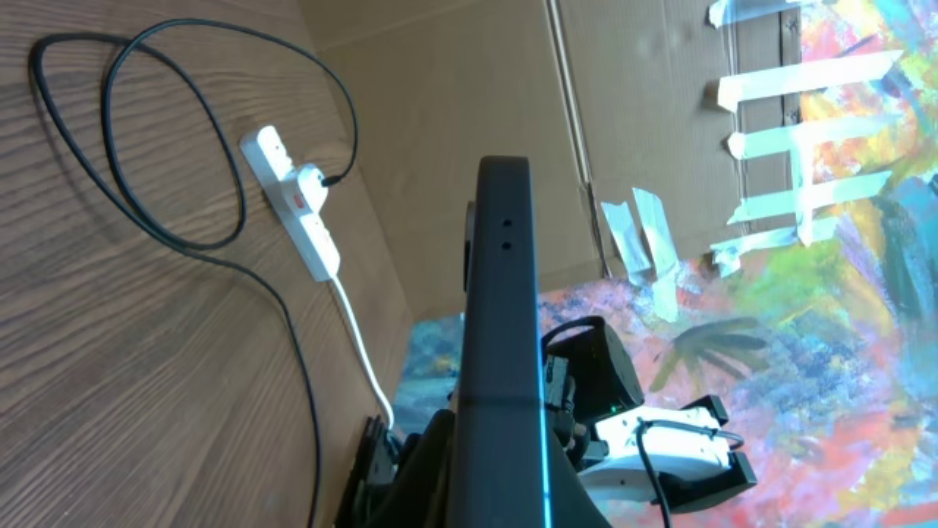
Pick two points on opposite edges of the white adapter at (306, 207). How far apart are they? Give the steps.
Real span ~ 20.6 cm
Opposite edges: (262, 129), (339, 264)
Span in pixels = sqrt((339 - 262)**2 + (264 - 129)**2) = 155 px
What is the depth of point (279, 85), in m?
0.690
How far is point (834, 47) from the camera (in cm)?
89.2
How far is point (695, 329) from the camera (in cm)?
113.3
